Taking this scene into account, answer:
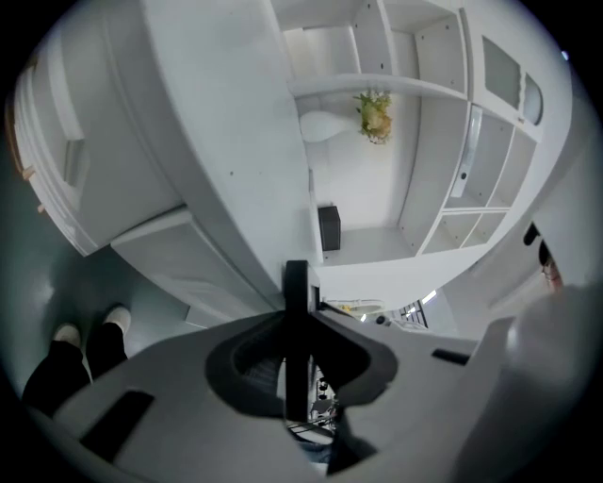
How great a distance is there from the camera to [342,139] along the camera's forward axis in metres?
0.484

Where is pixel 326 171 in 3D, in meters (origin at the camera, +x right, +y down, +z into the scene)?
(0.111, -0.304, 0.579)

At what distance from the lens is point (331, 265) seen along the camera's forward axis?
699 mm

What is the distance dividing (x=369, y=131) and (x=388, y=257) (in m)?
0.571

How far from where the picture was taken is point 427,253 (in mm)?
594

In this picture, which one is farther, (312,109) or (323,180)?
(323,180)

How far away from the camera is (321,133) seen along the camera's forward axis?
1.293ft

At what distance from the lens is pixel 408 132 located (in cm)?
42.3

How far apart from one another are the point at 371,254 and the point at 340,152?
1.676 feet

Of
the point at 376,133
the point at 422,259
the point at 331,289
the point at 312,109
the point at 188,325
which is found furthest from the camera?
the point at 331,289

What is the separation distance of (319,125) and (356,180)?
12.61 inches

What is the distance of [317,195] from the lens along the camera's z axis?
0.666 meters

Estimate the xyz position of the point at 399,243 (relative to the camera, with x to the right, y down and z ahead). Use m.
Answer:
(0.544, 0.017, 0.691)

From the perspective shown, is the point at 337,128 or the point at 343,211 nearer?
the point at 337,128

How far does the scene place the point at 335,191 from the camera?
65.5 centimetres

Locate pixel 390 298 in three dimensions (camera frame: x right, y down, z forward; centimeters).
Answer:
(117.1, 75.8, 160.8)

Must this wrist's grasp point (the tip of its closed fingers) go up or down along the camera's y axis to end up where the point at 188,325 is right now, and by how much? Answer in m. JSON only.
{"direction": "down", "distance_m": 0.358}

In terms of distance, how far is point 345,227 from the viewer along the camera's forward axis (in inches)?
32.30

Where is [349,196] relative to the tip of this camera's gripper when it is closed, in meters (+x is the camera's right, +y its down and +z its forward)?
(0.232, -0.274, 0.564)

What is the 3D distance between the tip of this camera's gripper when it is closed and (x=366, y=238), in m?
0.755

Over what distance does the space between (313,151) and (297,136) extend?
0.249 m

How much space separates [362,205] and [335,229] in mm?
214

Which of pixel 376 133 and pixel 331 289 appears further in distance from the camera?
pixel 331 289

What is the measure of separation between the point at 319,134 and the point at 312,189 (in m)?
0.185

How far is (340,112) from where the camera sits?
40.7cm

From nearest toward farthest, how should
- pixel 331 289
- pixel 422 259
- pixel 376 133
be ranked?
pixel 376 133 → pixel 422 259 → pixel 331 289
